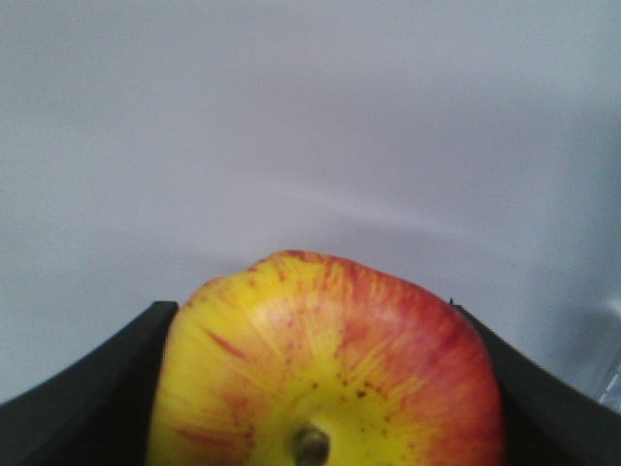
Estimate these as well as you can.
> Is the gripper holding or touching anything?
Yes, it seems to be holding a red and yellow fruit that looks like an apple.
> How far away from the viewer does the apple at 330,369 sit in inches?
about 3.2 inches
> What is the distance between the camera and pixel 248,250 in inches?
about 6.2 inches
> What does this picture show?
It shows a red and yellow fruit that looks like an apple between dark gripper fingers, against a plain pale background.
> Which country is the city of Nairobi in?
Nairobi is in Kenya.
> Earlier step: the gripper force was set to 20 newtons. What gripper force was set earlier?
20 newtons
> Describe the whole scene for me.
A round fruit with red and yellow skin, which looks like an apple, sits at the bottom of the view with dark gripper parts on both sides of it. Behind it is a plain, pale grey-white surface that is out of focus. A blurry, shiny edge shows at the right side.
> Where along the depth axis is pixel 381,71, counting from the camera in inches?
about 5.6 inches
